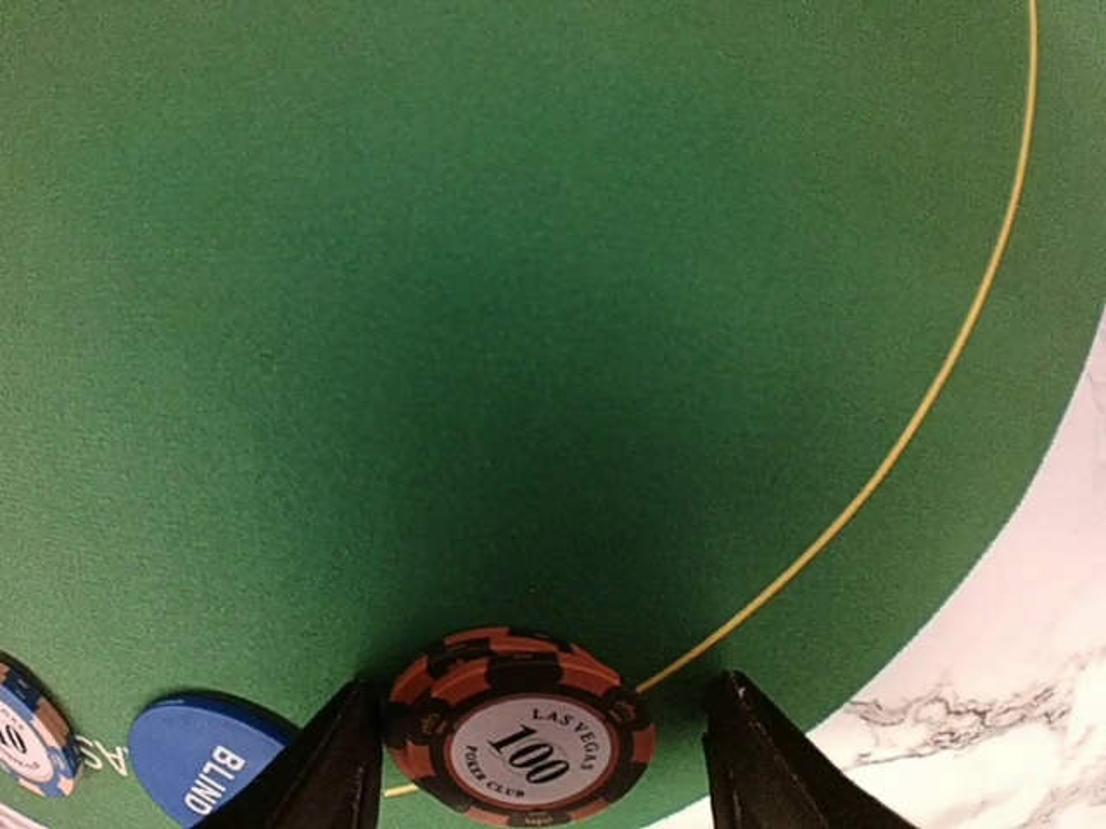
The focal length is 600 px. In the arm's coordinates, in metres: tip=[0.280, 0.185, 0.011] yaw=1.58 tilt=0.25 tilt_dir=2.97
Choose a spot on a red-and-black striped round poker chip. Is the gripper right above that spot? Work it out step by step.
Red-and-black striped round poker chip: at (521, 726)
Going straight down, the gripper lands at: (546, 712)
Gap right in the image ≈ -0.004 m
Gap up in the image ≈ 0.006 m (measured parallel to the ground, though from here the point appears below the landing spot)
Image right, in the arm's axes = (cos(yaw), sin(yaw)) = (cos(1.58), sin(1.58)) = (-0.009, 1.000)
Image up, in the arm's axes = (-sin(yaw), cos(yaw)) = (-1.000, -0.009)
Move = gap right × image right + gap up × image up = -0.004 × (-0.009, 1.000) + 0.006 × (-1.000, -0.009) = (-0.006, -0.004) m
Target = tip + move = (0.280, 0.185) + (-0.006, -0.004) = (0.274, 0.181) m
Distance to move = √((-0.006)² + (-0.004)²) = 0.007 m
Lined up (within 0.02 m)? 0.007 < 0.02, so yes
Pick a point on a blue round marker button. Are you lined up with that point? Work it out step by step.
Blue round marker button: at (206, 769)
Going straight down, the gripper lands at: (546, 712)
Gap right in the image ≈ -0.067 m
Gap up in the image ≈ -0.017 m
Image right, in the arm's axes = (cos(yaw), sin(yaw)) = (cos(1.58), sin(1.58)) = (-0.009, 1.000)
Image up, in the arm's axes = (-sin(yaw), cos(yaw)) = (-1.000, -0.009)
Move = gap right × image right + gap up × image up = -0.067 × (-0.009, 1.000) + (-0.017) × (-1.000, -0.009) = (0.018, -0.067) m
Target = tip + move = (0.280, 0.185) + (0.018, -0.067) = (0.298, 0.118) m
Distance to move = √(0.018² + (-0.067)²) = 0.069 m
Lined up (within 0.02 m)? 0.069 ≥ 0.02, so no
